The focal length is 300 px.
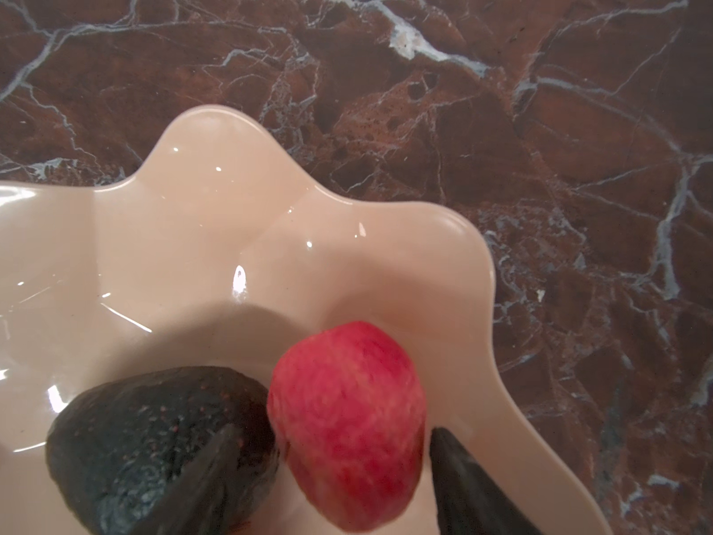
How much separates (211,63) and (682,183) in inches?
11.47

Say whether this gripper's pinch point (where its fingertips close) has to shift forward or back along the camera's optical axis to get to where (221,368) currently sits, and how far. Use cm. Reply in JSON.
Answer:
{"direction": "forward", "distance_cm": 2.5}

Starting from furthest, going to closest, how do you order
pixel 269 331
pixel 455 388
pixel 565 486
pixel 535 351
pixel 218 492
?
pixel 535 351
pixel 269 331
pixel 455 388
pixel 565 486
pixel 218 492

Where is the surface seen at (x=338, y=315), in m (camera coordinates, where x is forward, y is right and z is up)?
(0.140, -0.009, -0.021)

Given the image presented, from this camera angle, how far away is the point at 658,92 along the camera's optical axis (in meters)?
0.204

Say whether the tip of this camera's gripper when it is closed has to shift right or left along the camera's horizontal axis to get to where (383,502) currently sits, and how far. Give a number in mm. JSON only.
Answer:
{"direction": "right", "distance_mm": 17}

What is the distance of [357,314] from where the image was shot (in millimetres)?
138

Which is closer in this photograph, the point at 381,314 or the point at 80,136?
the point at 381,314

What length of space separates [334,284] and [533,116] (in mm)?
161

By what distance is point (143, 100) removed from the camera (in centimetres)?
17.7

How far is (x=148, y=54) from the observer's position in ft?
0.600

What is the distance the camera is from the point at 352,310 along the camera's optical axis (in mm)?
138

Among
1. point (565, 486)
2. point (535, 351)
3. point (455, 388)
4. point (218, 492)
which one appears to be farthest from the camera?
point (535, 351)

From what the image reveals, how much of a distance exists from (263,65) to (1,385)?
202 mm

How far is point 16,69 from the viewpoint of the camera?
17.4cm

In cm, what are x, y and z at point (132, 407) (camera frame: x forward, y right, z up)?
(9.8, -7.8, -4.6)

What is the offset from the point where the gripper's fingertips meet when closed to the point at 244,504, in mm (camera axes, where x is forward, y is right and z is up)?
(6, -29, -25)

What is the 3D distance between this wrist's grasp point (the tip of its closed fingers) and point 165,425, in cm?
5.4

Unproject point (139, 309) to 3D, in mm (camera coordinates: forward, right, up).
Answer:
(135, -104, -19)

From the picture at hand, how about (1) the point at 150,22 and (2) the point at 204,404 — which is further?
(1) the point at 150,22

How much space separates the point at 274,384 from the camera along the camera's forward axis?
0.310ft

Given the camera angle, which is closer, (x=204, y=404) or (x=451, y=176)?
(x=204, y=404)

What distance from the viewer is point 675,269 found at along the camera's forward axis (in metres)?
0.184

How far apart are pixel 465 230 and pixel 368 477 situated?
7.5cm

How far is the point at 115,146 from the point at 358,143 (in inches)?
5.79

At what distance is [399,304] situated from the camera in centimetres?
12.7

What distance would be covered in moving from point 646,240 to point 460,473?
18.7 cm
